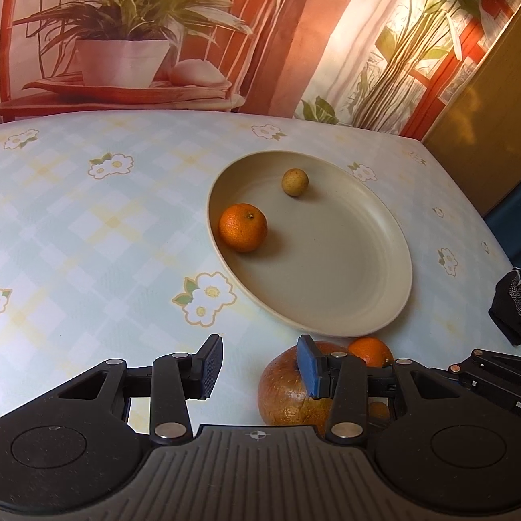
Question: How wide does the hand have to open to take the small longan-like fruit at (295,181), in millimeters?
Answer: 26

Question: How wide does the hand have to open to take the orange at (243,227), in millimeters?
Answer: 38

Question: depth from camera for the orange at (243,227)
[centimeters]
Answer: 21.7

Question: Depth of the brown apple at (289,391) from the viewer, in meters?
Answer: 0.140

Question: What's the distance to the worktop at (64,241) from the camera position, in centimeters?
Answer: 20.0

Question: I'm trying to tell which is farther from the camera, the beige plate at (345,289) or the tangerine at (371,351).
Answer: beige plate

